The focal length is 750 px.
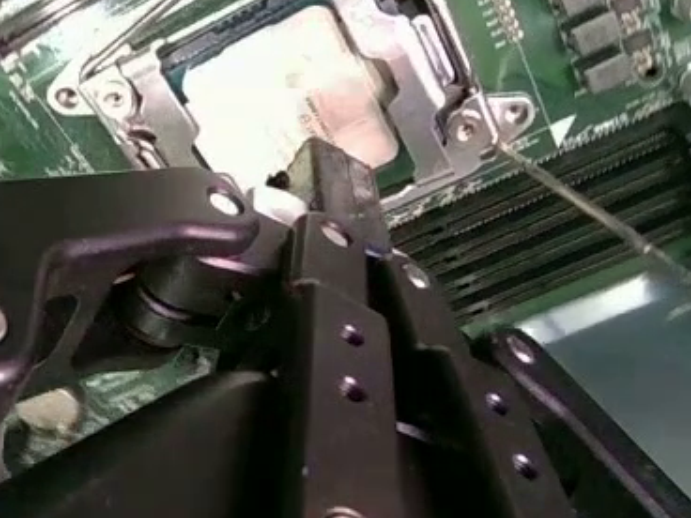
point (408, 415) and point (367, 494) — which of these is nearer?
point (367, 494)

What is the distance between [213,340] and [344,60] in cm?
8.1

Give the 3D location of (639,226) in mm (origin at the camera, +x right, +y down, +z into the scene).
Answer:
(78, -9, 206)

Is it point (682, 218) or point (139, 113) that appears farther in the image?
point (682, 218)

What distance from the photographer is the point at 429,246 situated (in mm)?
205

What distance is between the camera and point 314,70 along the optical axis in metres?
0.169

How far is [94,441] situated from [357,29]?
0.113m

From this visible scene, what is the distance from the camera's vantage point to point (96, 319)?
0.353 feet

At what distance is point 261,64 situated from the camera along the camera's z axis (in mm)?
167

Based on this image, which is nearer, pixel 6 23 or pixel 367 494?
pixel 367 494

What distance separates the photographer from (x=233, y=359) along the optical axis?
112 millimetres

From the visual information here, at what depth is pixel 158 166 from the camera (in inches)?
7.18

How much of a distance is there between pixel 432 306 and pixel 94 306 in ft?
0.175

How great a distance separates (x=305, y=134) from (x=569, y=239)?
80mm

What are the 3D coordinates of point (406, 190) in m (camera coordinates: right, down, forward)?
(0.015, -0.017, 0.188)

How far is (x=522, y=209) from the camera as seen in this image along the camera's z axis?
0.202 metres

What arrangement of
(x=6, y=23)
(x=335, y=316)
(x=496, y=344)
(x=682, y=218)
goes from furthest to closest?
(x=682, y=218), (x=6, y=23), (x=496, y=344), (x=335, y=316)

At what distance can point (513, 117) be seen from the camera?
18.9 centimetres

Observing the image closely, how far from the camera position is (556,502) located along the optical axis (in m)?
0.087

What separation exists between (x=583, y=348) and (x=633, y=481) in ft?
0.369

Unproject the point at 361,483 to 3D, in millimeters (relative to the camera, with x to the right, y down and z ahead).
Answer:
(1, 22, 73)

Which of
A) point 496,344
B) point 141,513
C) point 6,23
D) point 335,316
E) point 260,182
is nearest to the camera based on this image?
point 141,513
